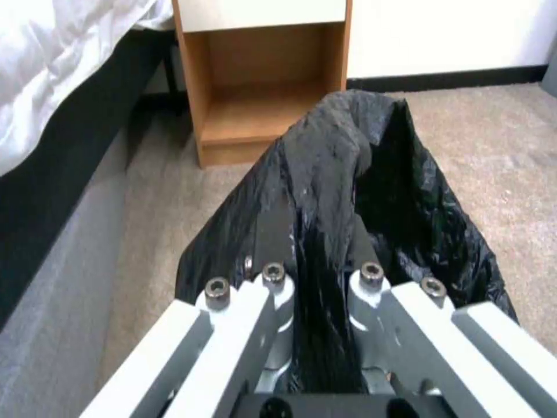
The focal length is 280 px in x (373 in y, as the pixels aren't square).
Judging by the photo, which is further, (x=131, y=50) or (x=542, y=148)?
(x=542, y=148)

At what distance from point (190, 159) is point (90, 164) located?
38.9 cm

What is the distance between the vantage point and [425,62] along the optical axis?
1.024 m

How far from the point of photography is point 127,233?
650 mm

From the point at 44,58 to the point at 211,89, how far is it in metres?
0.687

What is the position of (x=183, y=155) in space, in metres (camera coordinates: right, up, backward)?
(-0.286, 0.117, -0.848)

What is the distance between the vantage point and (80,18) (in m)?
0.338

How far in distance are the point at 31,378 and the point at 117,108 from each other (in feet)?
1.219

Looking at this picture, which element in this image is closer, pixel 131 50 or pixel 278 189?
pixel 278 189

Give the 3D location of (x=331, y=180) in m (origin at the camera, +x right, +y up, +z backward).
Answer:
(0.023, 0.009, -0.123)

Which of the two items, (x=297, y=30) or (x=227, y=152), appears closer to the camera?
(x=227, y=152)

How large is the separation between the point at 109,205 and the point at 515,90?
1.349 meters

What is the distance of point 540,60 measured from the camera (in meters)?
1.041

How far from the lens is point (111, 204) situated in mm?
595

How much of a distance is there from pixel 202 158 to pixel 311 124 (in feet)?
2.250

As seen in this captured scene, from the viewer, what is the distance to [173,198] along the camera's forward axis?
2.377ft

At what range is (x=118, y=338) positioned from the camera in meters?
0.492

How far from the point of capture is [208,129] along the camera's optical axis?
80.3cm

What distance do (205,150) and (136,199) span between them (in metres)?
0.203

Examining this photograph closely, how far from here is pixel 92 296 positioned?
449 mm

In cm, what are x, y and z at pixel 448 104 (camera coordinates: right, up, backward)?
(59.5, 27.1, -98.7)

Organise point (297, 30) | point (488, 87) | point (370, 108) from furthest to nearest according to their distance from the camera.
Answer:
point (488, 87) → point (297, 30) → point (370, 108)

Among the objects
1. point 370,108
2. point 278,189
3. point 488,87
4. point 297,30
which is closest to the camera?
point 278,189
